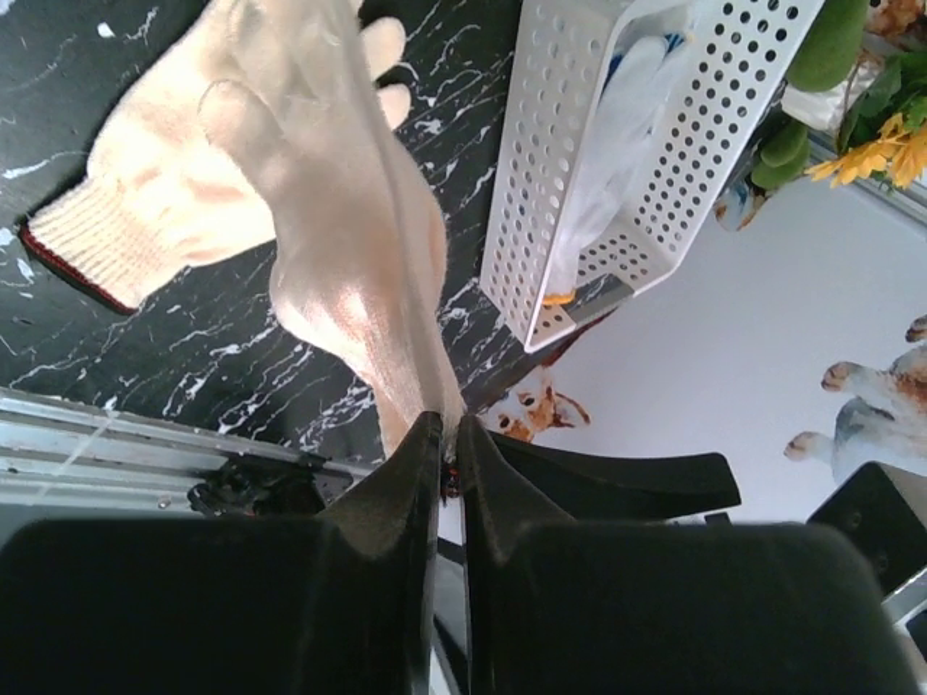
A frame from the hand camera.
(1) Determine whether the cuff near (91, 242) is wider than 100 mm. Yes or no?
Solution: No
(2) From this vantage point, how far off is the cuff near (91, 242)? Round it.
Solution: Maybe 27 cm.
